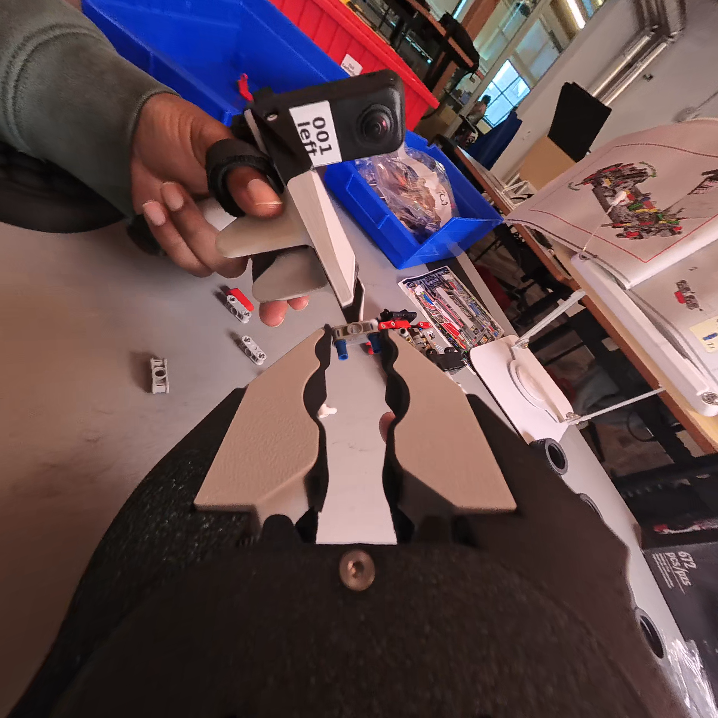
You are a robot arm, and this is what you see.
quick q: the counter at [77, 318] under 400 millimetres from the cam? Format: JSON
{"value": true}

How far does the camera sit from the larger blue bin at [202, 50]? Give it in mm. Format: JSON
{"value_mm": 417}

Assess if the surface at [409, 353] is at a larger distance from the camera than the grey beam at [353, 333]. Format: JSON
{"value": false}

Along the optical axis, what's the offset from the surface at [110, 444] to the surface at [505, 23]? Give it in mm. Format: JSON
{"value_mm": 4159}

